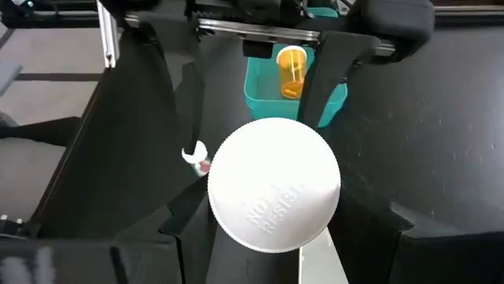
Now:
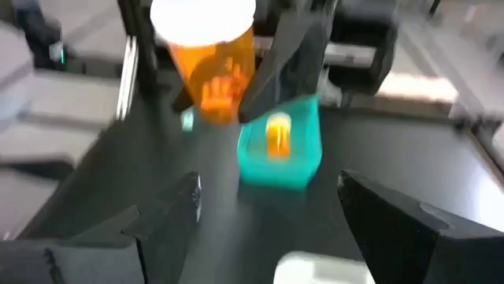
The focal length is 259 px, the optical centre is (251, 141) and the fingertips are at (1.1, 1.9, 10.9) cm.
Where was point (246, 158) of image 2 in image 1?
[256, 100]
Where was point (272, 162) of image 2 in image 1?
[287, 102]
